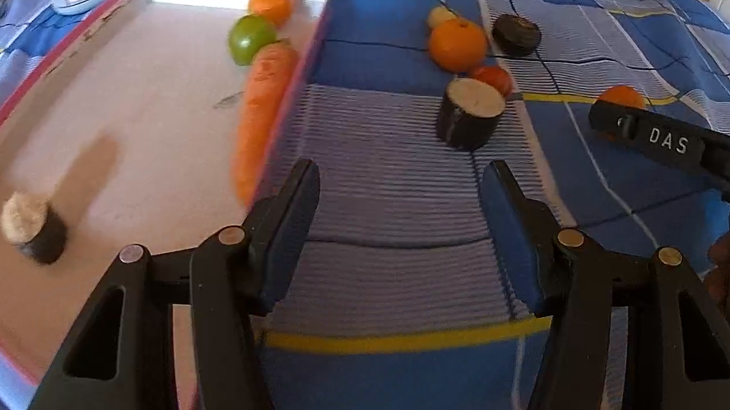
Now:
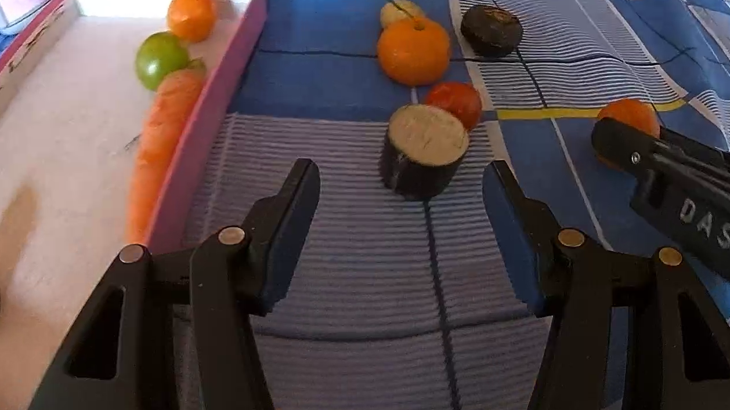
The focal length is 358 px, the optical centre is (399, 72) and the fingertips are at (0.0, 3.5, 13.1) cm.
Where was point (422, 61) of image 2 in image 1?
[465, 52]
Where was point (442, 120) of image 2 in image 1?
[486, 89]
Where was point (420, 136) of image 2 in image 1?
[471, 97]
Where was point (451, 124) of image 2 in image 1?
[493, 93]
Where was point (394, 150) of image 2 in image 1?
[452, 106]
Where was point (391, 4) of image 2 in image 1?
[440, 8]
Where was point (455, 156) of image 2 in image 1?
[498, 112]
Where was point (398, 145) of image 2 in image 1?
[456, 102]
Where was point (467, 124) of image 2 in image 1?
[504, 95]
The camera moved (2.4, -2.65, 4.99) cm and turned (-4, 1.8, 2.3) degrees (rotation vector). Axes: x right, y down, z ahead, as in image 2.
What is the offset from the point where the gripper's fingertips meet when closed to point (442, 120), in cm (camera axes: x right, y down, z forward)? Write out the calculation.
Match in image 1: (486, 89)
Lens distortion: small
With the camera's turn undone = (486, 89) rotated by (4, -1.8, -2.3) degrees = (474, 61)
Disparity in y = 61 - 120 = -59 px
Pixels from centre = 61 - 72 = -11 px
Depth = (focal length * move down - pixels from centre * move ahead) / disparity = (358 * (-2.65) - (-11) * 4.99) / (-59) = (-948.7 - (-54.89)) / (-59) = -893.81 / (-59) = 15.1 cm
Right of the camera = (x - centre x) * depth / focal length = (442 - 399) * 15.1 / 358 = 1.8 cm
Down from the camera = (y - centre y) * depth / focal length = (120 - 72) * 15.1 / 358 = 2.0 cm
Offset = (right, down, depth) - fingertips = (1.8, 2.0, 15.1) - (0.0, 3.5, 13.1) = (1.8, -1.5, 2.0) cm
Between the fingers? no
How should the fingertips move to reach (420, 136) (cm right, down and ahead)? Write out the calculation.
Match in image 1: (471, 97)
Lens distortion: small
With the camera's turn undone = (471, 97) rotated by (4, -1.8, -2.3) degrees = (460, 69)
Disparity in y = 69 - 136 = -67 px
Pixels from centre = 69 - 72 = -3 px
Depth = (focal length * move down - pixels from centre * move ahead) / disparity = (358 * (-2.65) - (-3) * 4.99) / (-67) = (-948.7 - (-14.97)) / (-67) = -933.73 / (-67) = 13.9 cm
Right of the camera = (x - centre x) * depth / focal length = (420 - 399) * 13.9 / 358 = 0.8 cm
Down from the camera = (y - centre y) * depth / focal length = (136 - 72) * 13.9 / 358 = 2.5 cm
Offset = (right, down, depth) - fingertips = (0.8, 2.5, 13.9) - (0.0, 3.5, 13.1) = (0.8, -1.0, 0.8) cm
Between the fingers? maybe
